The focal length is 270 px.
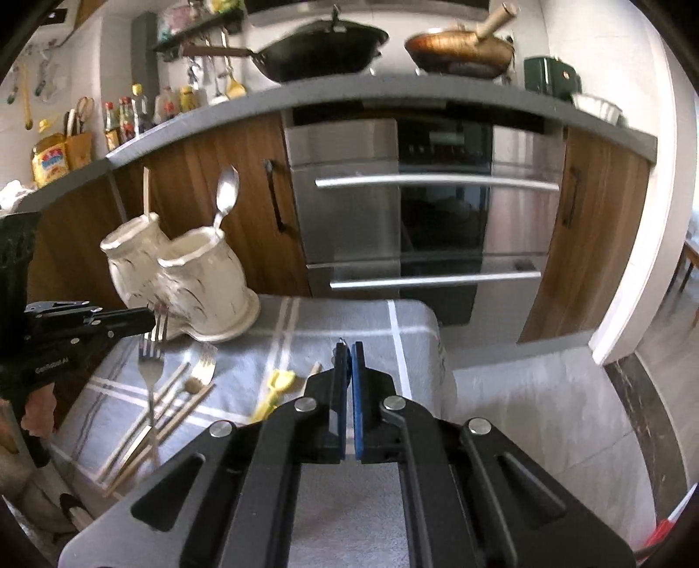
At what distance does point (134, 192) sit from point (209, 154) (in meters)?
0.247

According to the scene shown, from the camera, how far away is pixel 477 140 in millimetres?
410

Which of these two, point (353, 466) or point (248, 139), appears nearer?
point (353, 466)

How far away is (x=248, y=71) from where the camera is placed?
2.420 ft

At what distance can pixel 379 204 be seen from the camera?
1.644ft

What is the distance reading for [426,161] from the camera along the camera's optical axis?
0.446 m

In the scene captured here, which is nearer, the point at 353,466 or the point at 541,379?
the point at 353,466

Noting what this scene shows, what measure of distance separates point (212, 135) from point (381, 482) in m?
0.585

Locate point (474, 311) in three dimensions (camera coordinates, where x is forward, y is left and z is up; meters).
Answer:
(0.635, -0.329, -0.063)

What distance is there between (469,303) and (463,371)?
1.003 feet

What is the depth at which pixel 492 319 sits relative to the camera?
2.136 ft

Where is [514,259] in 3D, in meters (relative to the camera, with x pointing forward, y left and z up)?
(0.550, -0.402, 0.065)

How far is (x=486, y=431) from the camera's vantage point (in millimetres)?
61

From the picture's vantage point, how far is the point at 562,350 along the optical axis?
0.752m

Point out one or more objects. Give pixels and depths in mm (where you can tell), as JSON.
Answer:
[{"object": "grey checked cloth", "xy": [393, 332], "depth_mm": 285}, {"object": "gold fork", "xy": [204, 365], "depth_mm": 266}, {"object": "silver fork", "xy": [151, 350]}]

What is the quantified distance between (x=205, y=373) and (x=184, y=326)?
0.070m

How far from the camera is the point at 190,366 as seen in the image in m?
0.264

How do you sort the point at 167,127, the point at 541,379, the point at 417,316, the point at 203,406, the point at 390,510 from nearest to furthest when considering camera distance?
1. the point at 390,510
2. the point at 203,406
3. the point at 417,316
4. the point at 167,127
5. the point at 541,379
